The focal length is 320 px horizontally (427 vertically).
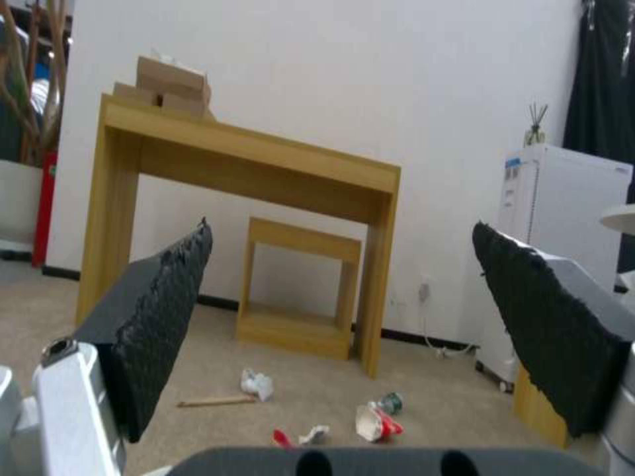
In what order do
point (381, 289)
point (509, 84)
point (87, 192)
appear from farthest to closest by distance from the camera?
1. point (509, 84)
2. point (87, 192)
3. point (381, 289)

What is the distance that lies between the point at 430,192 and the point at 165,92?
1642 mm

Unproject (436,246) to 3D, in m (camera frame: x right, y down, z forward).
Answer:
(0.816, 0.040, 2.169)

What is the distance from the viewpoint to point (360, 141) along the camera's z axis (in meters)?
2.079

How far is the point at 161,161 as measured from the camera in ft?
5.405

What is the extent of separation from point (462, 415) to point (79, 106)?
2.371 metres

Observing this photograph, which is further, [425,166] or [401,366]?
[425,166]

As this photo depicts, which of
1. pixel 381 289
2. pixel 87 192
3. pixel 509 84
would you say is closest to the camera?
pixel 381 289

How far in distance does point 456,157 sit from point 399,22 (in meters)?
0.776

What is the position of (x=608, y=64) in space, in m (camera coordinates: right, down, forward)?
(2.101, -0.940, 2.266)

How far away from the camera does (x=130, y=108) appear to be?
4.384ft

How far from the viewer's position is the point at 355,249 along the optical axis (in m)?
1.619

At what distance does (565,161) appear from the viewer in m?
1.627

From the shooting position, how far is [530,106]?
2.225 m

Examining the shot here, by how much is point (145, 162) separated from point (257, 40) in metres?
0.881

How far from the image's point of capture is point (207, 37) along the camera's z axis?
194.5 cm

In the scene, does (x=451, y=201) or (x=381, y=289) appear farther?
(x=451, y=201)

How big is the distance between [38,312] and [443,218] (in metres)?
2.255

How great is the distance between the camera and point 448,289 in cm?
219.2

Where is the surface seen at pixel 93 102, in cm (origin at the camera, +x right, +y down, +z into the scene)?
(-131.6, -60.3, 187.6)

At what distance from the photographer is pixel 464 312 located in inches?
87.16

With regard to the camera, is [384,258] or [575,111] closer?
[384,258]

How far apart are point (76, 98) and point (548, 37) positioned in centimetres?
311.5
